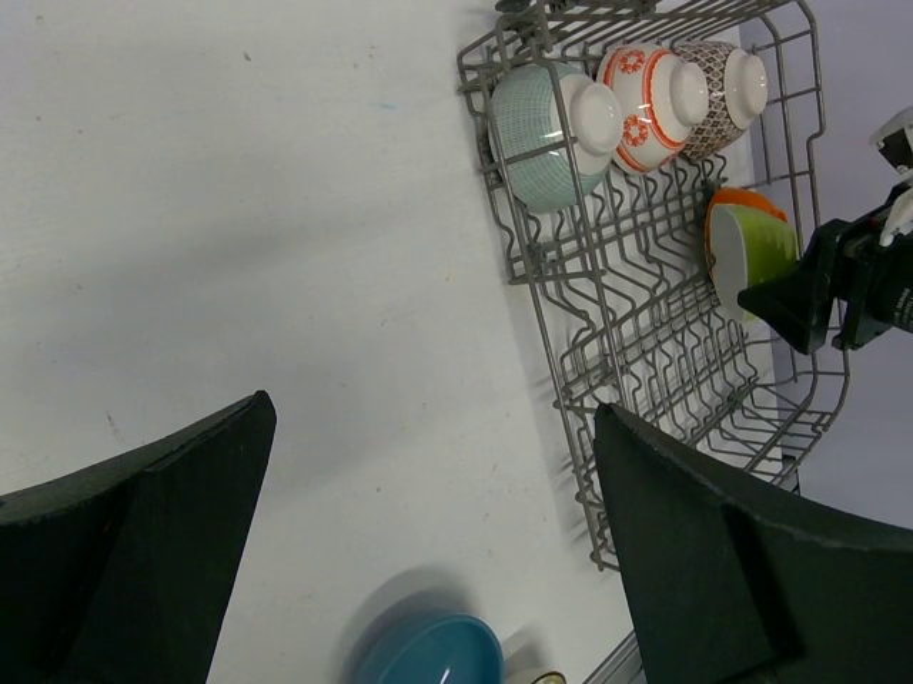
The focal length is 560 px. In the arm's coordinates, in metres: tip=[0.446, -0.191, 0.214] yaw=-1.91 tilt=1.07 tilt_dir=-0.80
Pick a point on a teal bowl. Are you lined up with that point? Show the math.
Teal bowl: pixel (524, 107)
Spot straight below the gripper: (217, 380)
Gap right in the image: about 0.185 m
Gap up in the image: about 0.188 m
Image right, in the arm's axes = (cos(yaw), sin(yaw)) = (cos(-1.91), sin(-1.91)) = (-0.333, -0.943)
Image up, in the arm's axes = (-sin(yaw), cos(yaw)) = (0.943, -0.333)
Move = gap right * image right + gap up * image up = 0.185 * (-0.333, -0.943) + 0.188 * (0.943, -0.333) = (0.116, -0.237) m
New position = tip + move = (0.446, -0.191) + (0.116, -0.237) = (0.562, -0.428) m
Distance to move = sqrt(0.116^2 + (-0.237)^2) = 0.264 m
Lined up (within 0.02 m)? 0.264 >= 0.02, so no
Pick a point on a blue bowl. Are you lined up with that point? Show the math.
Blue bowl: pixel (451, 649)
Spot straight below the gripper: (217, 380)
Gap right in the image: about 0.163 m
Gap up in the image: about -0.195 m
Image right, in the arm's axes = (cos(yaw), sin(yaw)) = (cos(-1.91), sin(-1.91)) = (-0.333, -0.943)
Image up, in the arm's axes = (-sin(yaw), cos(yaw)) = (0.943, -0.333)
Move = gap right * image right + gap up * image up = 0.163 * (-0.333, -0.943) + (-0.195) * (0.943, -0.333) = (-0.238, -0.089) m
New position = tip + move = (0.446, -0.191) + (-0.238, -0.089) = (0.208, -0.280) m
Distance to move = sqrt((-0.238)^2 + (-0.089)^2) = 0.254 m
Lined up (within 0.02 m)? 0.254 >= 0.02, so no
